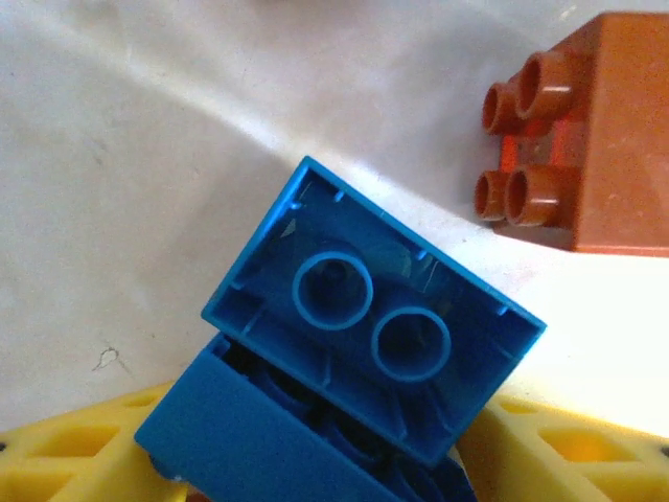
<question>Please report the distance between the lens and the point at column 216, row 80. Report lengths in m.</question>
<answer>0.085 m or so.</answer>
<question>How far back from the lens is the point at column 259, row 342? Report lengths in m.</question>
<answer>It's 0.064 m away.</answer>
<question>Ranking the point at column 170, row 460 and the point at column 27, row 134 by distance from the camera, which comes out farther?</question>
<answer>The point at column 27, row 134, by depth.</answer>
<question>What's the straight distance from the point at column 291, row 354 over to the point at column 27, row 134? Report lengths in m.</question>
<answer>Roughly 0.076 m in a straight line.</answer>
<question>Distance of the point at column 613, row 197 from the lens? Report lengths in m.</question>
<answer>0.055 m.</answer>
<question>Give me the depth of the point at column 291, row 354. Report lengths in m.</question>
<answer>It's roughly 0.067 m from the lens.</answer>
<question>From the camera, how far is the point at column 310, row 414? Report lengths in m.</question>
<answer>Roughly 0.067 m.</answer>
